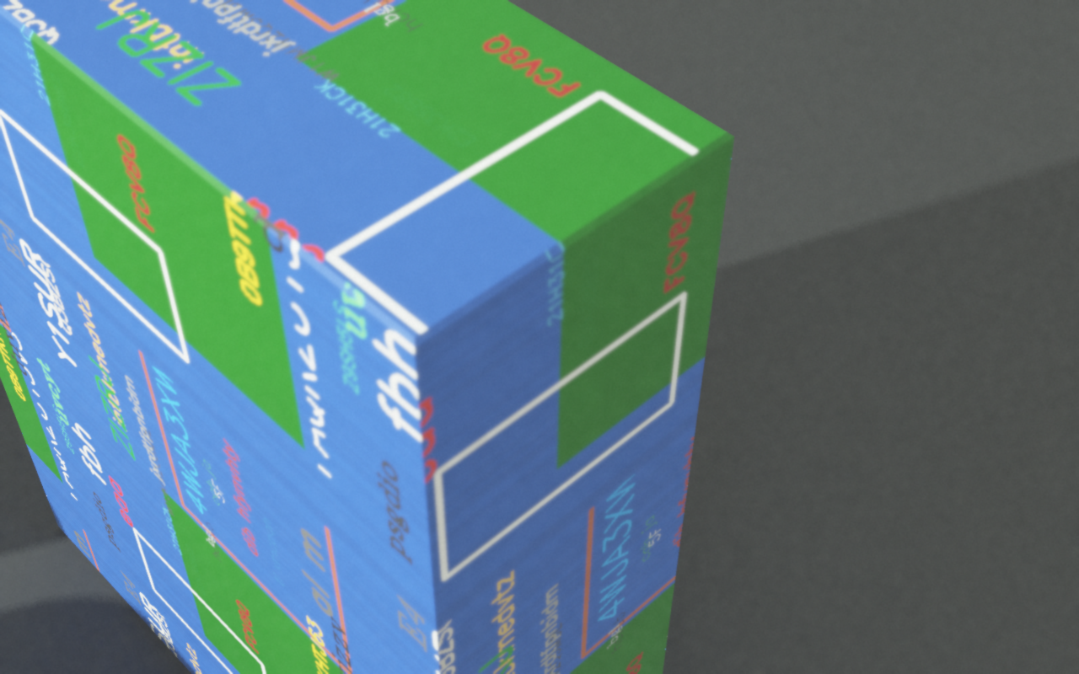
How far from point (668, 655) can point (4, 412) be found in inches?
8.30

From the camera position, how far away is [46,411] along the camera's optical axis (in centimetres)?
34.2

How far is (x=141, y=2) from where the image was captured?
0.735ft

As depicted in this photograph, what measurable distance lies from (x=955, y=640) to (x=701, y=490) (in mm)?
80

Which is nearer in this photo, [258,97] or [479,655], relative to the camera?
[258,97]

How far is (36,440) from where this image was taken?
0.367 m

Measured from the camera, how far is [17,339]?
0.326 metres

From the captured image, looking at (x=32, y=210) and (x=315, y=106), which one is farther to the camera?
(x=32, y=210)

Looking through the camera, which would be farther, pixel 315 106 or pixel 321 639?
pixel 321 639

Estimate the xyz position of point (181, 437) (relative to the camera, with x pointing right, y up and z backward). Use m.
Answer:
(-0.066, -0.019, -0.269)

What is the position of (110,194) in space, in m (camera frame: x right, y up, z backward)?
(-0.068, 0.023, -0.228)

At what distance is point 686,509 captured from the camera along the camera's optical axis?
41.2 cm

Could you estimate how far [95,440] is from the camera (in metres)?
0.320

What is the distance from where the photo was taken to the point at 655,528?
262 millimetres

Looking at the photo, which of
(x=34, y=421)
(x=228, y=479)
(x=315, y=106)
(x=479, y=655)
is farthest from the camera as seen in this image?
(x=34, y=421)

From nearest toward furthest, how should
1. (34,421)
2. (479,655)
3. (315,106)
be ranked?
(315,106)
(479,655)
(34,421)

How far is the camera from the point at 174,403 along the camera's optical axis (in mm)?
261

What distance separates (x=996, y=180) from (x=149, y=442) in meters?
0.338

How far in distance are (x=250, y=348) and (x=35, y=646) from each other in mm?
202

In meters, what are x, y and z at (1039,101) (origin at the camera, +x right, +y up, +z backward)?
(0.188, 0.089, -0.545)

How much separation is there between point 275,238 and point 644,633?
133 millimetres

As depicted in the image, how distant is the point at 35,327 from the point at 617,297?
15.7cm

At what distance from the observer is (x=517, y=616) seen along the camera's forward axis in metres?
0.239
